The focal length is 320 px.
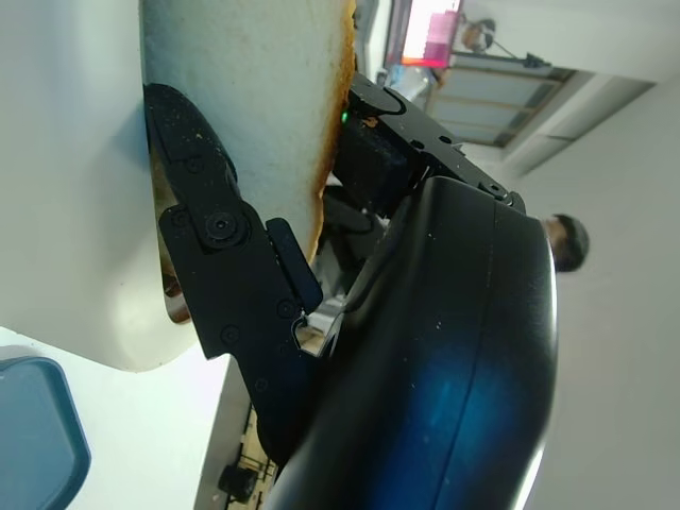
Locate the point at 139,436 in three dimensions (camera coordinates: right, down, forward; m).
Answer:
(-0.219, 0.215, 0.365)

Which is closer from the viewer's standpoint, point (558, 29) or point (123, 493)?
point (123, 493)

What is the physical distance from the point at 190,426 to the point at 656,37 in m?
3.388

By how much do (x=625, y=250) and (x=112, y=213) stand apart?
3359 mm

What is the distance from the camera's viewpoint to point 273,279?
71mm

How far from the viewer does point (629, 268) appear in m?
2.390

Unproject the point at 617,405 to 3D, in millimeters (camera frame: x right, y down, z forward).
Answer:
(2063, 1113, 2221)

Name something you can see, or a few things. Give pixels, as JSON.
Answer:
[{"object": "toaster", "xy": [63, 213]}, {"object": "pale toast", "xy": [255, 105]}]

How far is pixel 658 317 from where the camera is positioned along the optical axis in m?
2.115

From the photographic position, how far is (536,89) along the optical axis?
317.3cm

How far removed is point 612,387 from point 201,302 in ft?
10.606

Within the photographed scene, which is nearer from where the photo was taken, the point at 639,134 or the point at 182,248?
the point at 182,248

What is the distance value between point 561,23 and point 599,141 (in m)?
1.316

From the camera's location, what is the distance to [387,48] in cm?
116.6

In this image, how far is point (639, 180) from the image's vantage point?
8.081 feet

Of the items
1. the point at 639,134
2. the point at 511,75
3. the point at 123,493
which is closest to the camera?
the point at 123,493

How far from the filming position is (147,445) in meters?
0.386

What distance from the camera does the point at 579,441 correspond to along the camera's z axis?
2425mm
